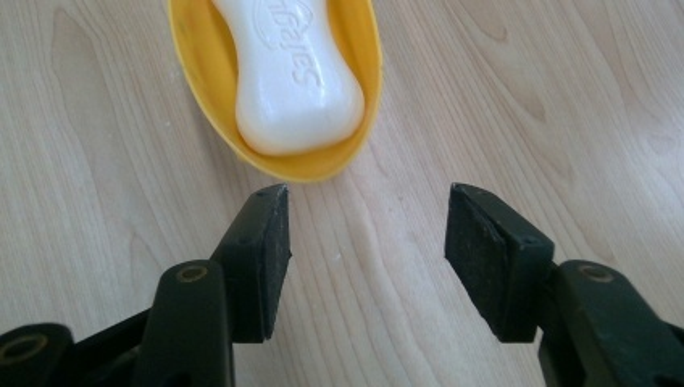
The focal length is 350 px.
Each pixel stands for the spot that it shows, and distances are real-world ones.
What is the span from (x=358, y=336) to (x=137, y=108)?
0.162m

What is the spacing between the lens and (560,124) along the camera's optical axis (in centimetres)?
19.4

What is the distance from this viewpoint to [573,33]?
20.2 cm

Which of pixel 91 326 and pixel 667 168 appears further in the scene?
pixel 667 168

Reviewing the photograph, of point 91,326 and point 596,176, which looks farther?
point 596,176

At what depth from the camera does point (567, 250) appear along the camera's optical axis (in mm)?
184

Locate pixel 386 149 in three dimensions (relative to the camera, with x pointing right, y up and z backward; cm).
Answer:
(2.4, 2.3, -18.6)

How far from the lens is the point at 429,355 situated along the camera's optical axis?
0.172m

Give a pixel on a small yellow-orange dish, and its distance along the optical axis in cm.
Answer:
[323,170], 14.4 cm

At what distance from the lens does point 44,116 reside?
0.179 metres

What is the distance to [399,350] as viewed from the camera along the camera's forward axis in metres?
0.172

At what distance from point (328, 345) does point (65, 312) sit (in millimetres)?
127

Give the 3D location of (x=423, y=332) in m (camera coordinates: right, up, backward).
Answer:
(0.041, -0.070, -0.174)

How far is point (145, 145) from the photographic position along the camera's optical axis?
180mm

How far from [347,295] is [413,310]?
0.111ft

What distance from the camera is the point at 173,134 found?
18.1cm

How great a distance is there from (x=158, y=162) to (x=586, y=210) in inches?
8.93
